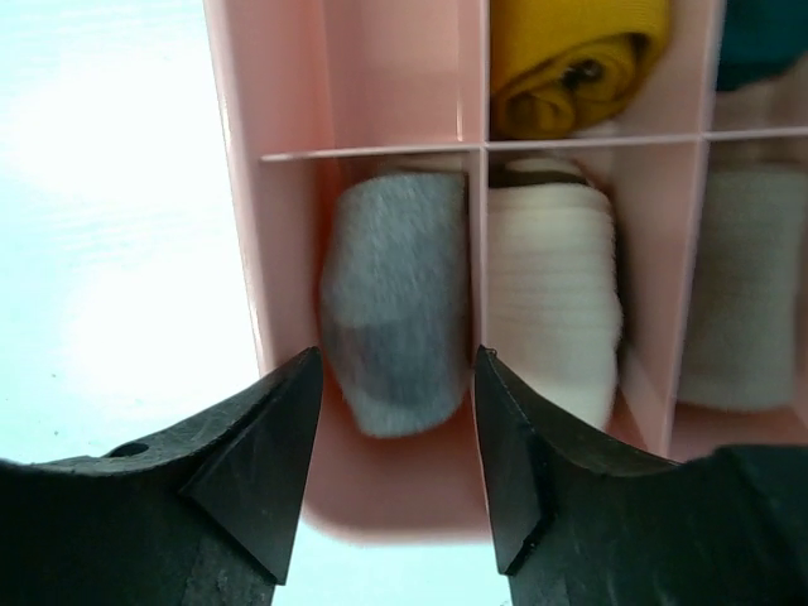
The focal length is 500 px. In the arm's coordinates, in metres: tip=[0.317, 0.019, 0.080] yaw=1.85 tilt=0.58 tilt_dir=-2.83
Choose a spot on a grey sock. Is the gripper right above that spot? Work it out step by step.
Grey sock: pixel (394, 284)
Going straight down, the gripper lands at: (398, 348)
Gap right in the image ≈ -0.001 m
Gap up in the image ≈ 0.020 m
Image right, in the arm's axes = (cos(yaw), sin(yaw)) = (cos(1.85), sin(1.85)) = (-0.276, 0.961)
Image up, in the arm's axes = (-sin(yaw), cos(yaw)) = (-0.961, -0.276)
Move = gap right · image right + gap up · image up = -0.001 · (-0.276, 0.961) + 0.020 · (-0.961, -0.276) = (-0.019, -0.006) m
Goal = tip + move = (0.317, 0.019) + (-0.019, -0.006) = (0.298, 0.013) m
Length of the move = √((-0.019)² + (-0.006)²) = 0.01992 m
Lined up (within 0.02 m)? 0.01992 < 0.02, so yes
